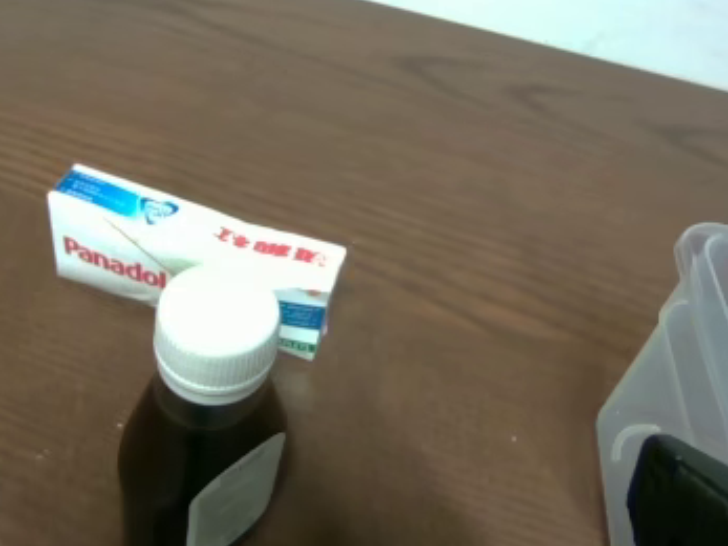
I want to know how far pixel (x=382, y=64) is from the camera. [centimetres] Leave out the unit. 50.8
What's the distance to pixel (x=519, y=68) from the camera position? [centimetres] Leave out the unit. 54.5
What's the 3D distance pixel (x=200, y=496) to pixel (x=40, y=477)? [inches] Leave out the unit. 3.4
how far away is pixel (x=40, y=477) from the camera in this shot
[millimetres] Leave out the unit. 236
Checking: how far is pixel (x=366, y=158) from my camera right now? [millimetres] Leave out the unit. 417
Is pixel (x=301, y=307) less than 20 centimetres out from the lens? No
